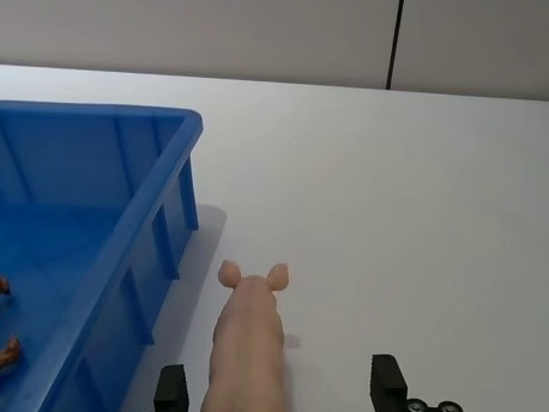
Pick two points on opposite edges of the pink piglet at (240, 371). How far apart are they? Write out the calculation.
Physical size ≈ 2.7 cm
Edge pixels: (210, 371), (285, 371)
Size in pixels = 285 − 210 = 75 px
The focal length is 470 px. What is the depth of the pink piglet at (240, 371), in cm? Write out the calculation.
Distance = focal length × physical size / size in pixels = 470 × 2.7 / 75 = 16.9 cm
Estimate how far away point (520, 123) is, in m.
0.414
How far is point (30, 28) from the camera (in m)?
0.525
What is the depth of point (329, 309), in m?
0.256
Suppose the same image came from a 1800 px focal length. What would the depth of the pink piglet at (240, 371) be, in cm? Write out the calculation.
Distance = focal length × physical size / size in pixels = 1800 × 2.7 / 75 = 64.8 cm
